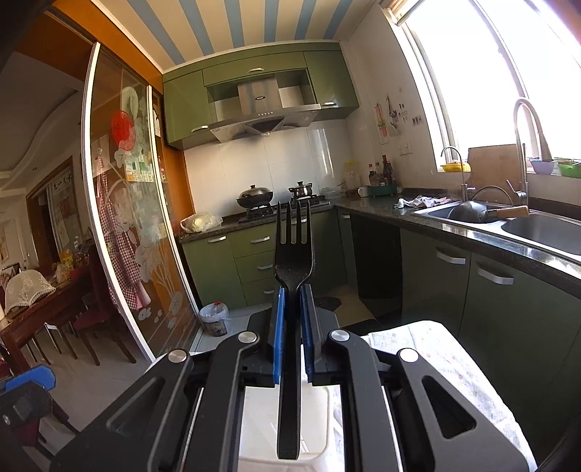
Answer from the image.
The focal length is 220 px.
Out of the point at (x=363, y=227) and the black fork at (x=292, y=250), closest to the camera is the black fork at (x=292, y=250).
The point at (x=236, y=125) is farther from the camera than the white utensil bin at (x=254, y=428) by 1.45 meters.
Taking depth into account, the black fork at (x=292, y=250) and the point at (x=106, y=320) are 1.86 meters apart.
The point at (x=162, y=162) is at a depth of 1.57 meters.
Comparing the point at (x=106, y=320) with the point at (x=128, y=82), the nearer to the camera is the point at (x=128, y=82).
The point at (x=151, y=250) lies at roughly 1.25 meters from the camera.
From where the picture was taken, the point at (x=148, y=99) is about 1.28 meters away.
